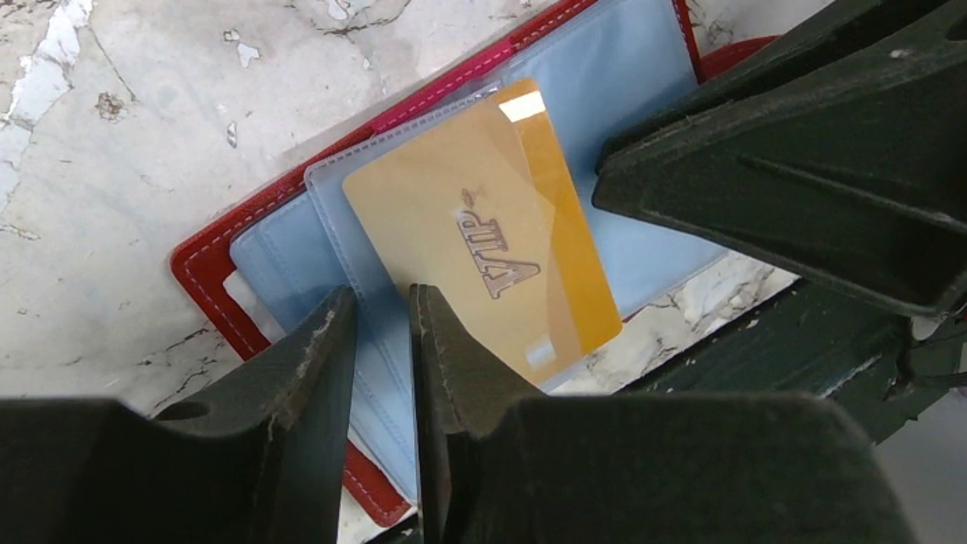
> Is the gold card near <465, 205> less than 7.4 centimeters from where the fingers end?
yes
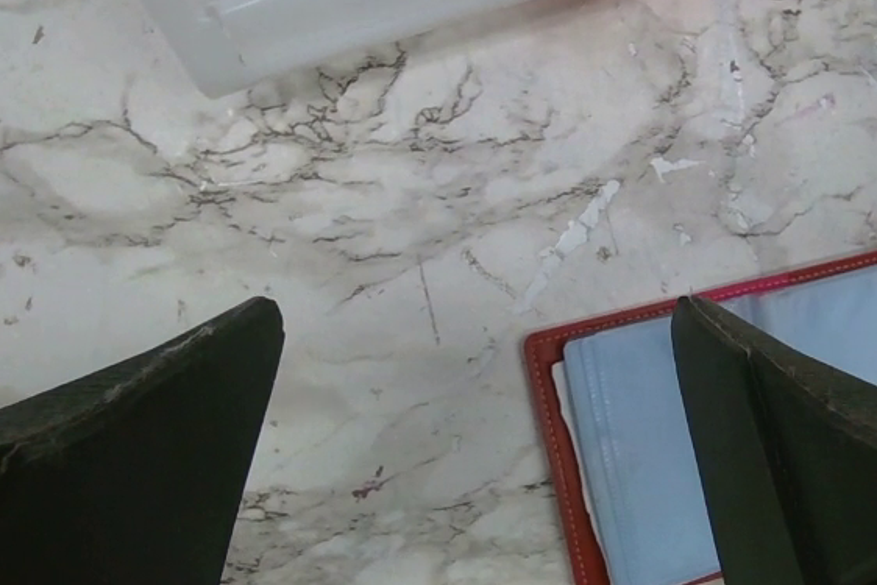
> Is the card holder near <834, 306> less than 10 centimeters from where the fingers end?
no
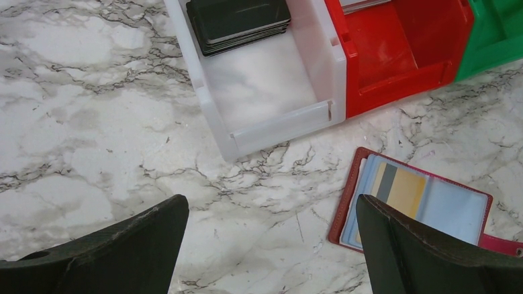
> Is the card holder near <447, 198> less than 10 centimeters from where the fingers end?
no
